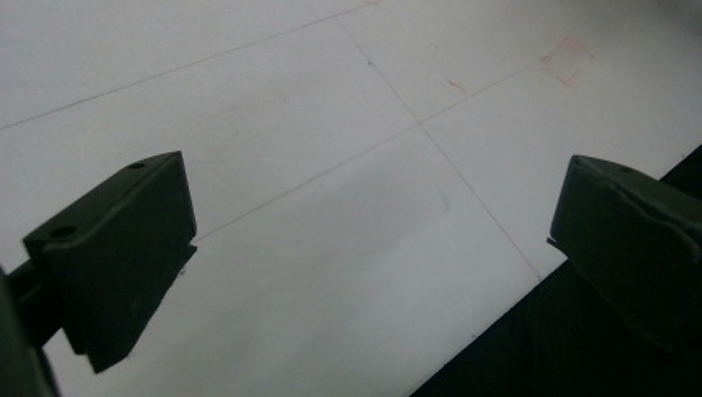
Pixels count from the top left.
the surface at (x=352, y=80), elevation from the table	0.0 centimeters
